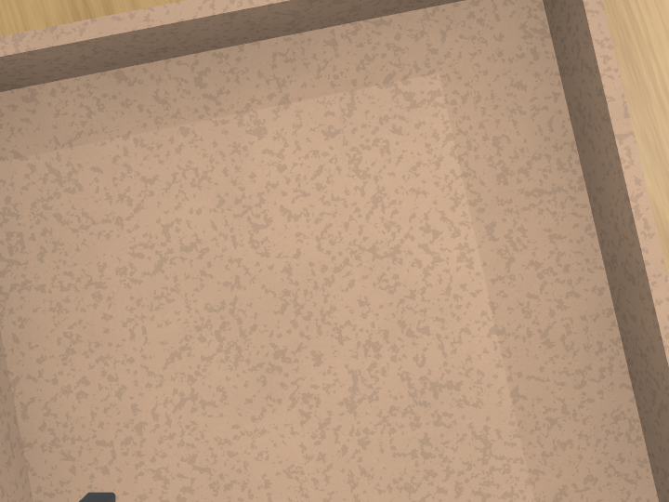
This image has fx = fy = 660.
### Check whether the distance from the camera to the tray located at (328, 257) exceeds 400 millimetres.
no

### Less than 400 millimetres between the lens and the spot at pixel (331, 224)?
yes

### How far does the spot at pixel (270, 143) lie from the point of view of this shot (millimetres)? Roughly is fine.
211 millimetres

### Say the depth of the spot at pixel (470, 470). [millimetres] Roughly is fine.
208 millimetres

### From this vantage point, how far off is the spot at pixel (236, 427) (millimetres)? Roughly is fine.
206 millimetres

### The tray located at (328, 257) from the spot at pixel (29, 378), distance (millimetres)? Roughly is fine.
101 millimetres

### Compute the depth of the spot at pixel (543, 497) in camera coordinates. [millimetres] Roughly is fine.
209 millimetres

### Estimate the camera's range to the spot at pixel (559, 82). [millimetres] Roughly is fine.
215 millimetres

